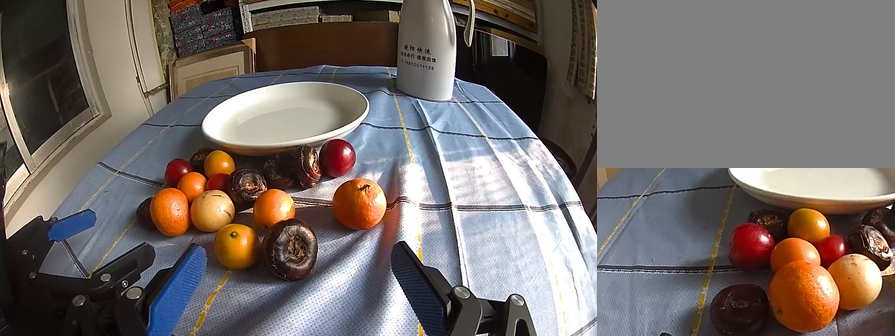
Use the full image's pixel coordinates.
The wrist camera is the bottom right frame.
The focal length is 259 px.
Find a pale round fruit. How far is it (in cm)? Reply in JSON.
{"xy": [855, 281], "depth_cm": 17.0}
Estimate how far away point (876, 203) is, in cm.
23.5
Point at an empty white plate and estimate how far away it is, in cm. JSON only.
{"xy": [824, 172], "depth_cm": 35.3}
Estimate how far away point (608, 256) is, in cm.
25.0
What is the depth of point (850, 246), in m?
0.205
